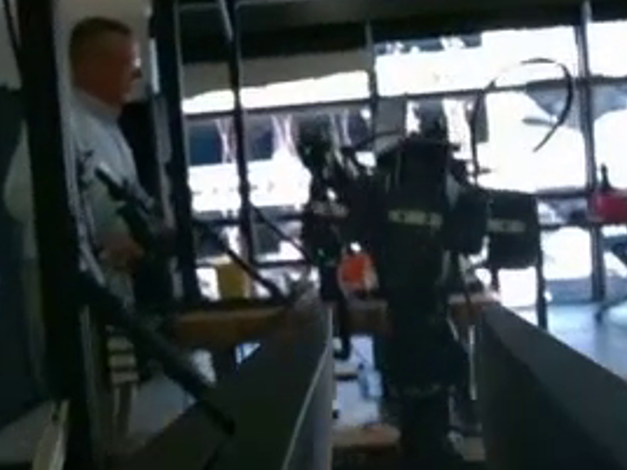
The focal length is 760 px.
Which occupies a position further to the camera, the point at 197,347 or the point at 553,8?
the point at 553,8

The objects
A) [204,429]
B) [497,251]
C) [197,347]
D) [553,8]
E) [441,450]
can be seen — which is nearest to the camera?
[204,429]

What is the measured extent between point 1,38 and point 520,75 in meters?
2.928

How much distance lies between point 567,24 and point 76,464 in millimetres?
4277

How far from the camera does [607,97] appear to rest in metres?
4.393

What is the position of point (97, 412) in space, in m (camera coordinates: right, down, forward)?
(-0.225, 0.185, 0.808)

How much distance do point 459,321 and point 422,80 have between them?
3968 millimetres

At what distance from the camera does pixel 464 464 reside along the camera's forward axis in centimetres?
75.7

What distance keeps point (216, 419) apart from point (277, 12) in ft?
15.372

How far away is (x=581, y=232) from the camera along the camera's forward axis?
4.424m

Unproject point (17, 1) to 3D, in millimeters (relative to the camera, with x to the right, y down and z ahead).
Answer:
(-303, -240, 788)

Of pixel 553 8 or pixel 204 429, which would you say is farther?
pixel 553 8

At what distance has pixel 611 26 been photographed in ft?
14.382

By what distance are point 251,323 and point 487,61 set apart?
324.9cm

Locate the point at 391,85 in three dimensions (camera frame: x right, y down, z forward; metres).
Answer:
(0.471, -0.896, 4.534)

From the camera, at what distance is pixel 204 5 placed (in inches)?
120.21

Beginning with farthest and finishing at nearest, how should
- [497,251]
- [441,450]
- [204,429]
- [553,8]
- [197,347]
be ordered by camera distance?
[553,8] → [197,347] → [441,450] → [497,251] → [204,429]

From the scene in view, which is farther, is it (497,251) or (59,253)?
(59,253)

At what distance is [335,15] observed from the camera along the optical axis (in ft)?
14.877

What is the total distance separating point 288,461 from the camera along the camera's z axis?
0.229 ft

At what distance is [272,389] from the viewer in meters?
0.080

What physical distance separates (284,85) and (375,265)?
4065mm

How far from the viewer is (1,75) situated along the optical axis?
4.103 metres
